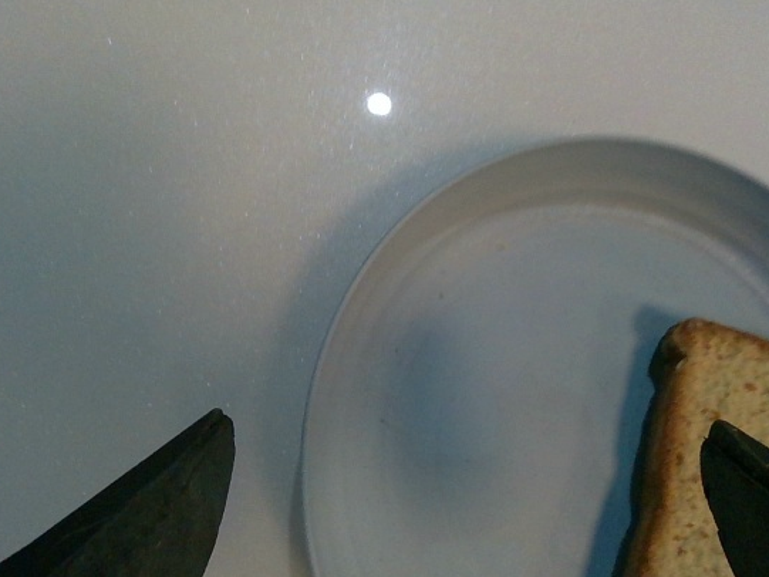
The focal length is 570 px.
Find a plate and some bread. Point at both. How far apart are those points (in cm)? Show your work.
Plate: at (456, 336), depth ≈ 18.2 cm
Bread: at (755, 391), depth ≈ 17.0 cm
Offset in the image plane ≈ 9.1 cm
Depth offset = 18.2 − 17.0 = 1.2 cm
Total distance = √(offset in the image plane² + depth offset²) = √(9.1² + 1.2²) = 9.2 cm
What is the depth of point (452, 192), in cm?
17.7
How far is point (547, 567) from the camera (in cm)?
17.2
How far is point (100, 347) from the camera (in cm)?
17.2
